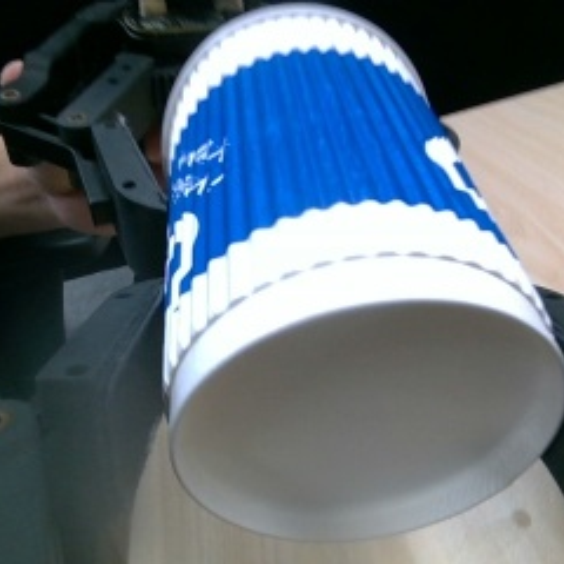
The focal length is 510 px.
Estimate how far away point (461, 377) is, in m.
0.071
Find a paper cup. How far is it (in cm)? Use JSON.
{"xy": [367, 377], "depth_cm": 6.9}
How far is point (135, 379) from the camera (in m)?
0.077
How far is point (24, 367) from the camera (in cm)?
40.0
